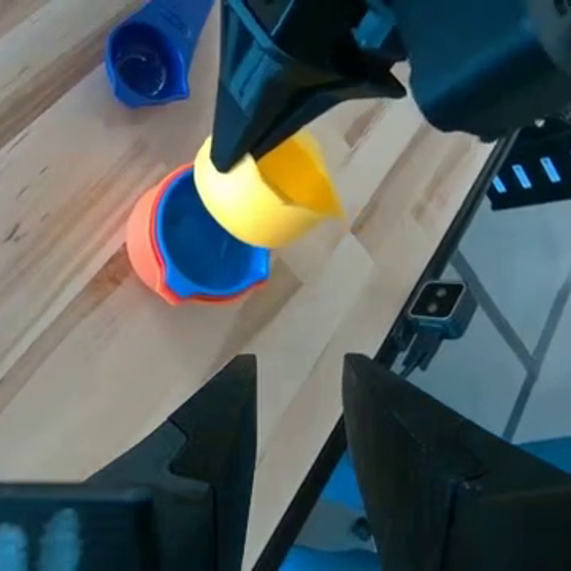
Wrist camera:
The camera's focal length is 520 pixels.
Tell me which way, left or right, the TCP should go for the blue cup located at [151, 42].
Left.
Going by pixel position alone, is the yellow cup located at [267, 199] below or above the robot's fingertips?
Above.
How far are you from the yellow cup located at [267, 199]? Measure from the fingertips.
140 mm.
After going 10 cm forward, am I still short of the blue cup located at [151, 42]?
Yes.
